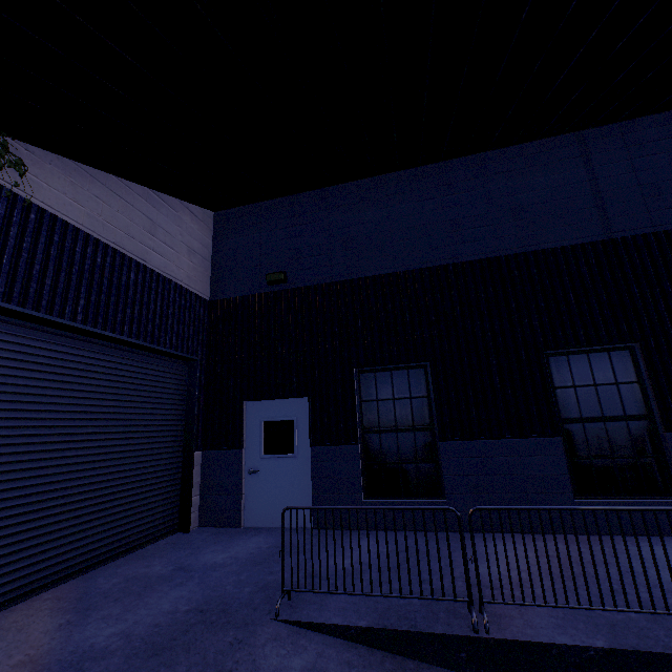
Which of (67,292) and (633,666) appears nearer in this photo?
(633,666)

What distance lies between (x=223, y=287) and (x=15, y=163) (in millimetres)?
4263

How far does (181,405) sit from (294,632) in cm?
504

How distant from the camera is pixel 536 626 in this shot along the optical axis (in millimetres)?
3092

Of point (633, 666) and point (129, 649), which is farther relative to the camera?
point (129, 649)

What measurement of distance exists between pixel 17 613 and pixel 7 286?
3812mm

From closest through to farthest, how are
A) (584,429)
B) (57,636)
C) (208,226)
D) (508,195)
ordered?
(57,636), (584,429), (508,195), (208,226)

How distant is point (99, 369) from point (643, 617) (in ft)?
24.2

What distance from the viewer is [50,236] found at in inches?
186

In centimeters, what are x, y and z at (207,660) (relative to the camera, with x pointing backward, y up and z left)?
(-286, -276, 109)

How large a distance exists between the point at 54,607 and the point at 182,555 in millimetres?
1703

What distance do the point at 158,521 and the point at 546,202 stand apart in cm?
972

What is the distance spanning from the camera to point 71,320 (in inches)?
192

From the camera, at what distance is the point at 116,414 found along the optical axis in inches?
221

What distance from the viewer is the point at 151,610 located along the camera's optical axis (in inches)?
147

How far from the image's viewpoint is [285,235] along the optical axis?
321 inches

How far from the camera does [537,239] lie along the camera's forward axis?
6.63m

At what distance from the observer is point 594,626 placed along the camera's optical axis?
305cm

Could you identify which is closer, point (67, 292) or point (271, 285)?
point (67, 292)

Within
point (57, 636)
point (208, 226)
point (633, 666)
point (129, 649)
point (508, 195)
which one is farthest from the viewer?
point (208, 226)

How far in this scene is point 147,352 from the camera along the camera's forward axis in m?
6.54

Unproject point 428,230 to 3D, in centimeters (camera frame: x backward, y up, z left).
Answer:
(-725, 228, -201)

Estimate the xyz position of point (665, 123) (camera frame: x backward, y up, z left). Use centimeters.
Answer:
(-655, 415, -642)
